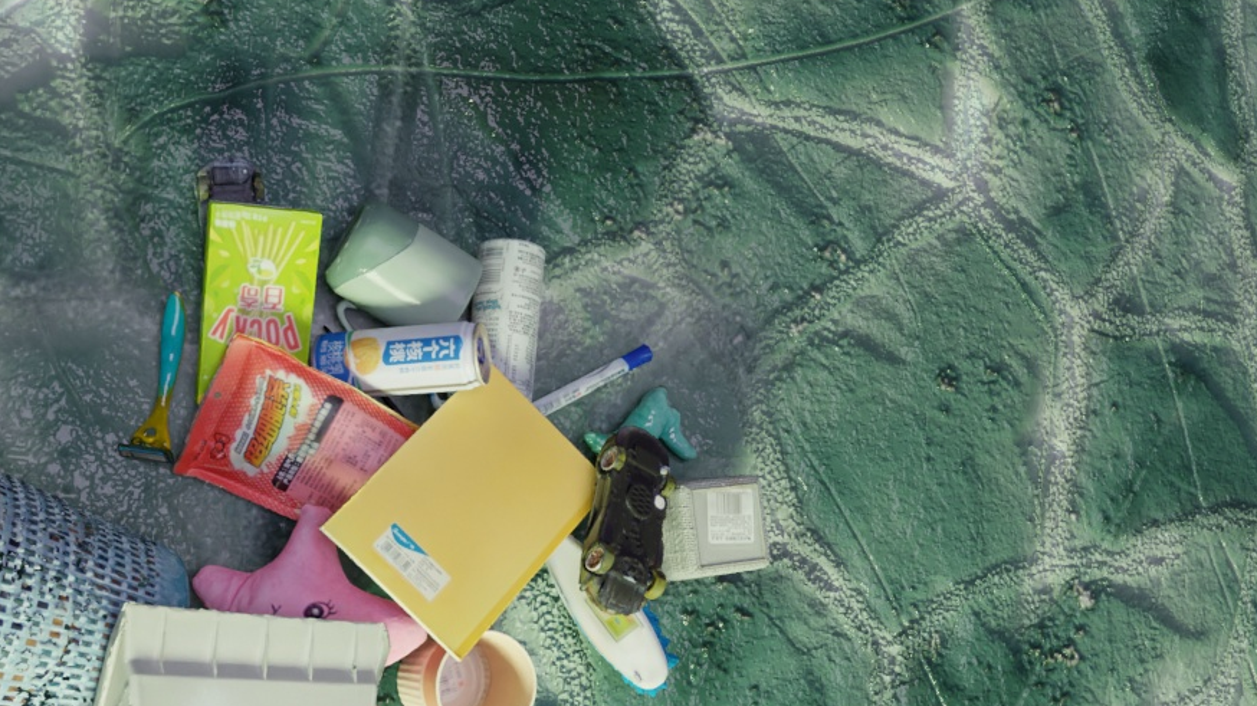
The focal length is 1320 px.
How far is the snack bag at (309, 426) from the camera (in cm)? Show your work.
Opposite edges: (228, 343), (416, 429)
Physical size across the view ≈ 16.2 cm
Size in pixels = √((416 - 228)² + (429 - 343)²) = 207 px
Depth = focal length × physical size / size in pixels = 1320 × 16.2 / 207 = 103.3 cm
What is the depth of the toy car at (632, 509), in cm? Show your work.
Opposite edges: (631, 426), (621, 615)
Physical size across the view ≈ 15.0 cm
Size in pixels = √((631 - 621)² + (615 - 426)²) = 189 px
Depth = focal length × physical size / size in pixels = 1320 × 15.0 / 189 = 104.8 cm
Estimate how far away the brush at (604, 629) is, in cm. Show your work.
Opposite edges: (650, 393), (648, 695)
Physical size across the view ≈ 24.9 cm
Size in pixels = √((650 - 648)² + (695 - 393)²) = 302 px
Depth = focal length × physical size / size in pixels = 1320 × 24.9 / 302 = 108.8 cm
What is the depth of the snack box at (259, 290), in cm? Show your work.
Opposite edges: (213, 202), (203, 401)
Physical size across the view ≈ 15.4 cm
Size in pixels = √((213 - 203)² + (401 - 202)²) = 199 px
Depth = focal length × physical size / size in pixels = 1320 × 15.4 / 199 = 102.2 cm
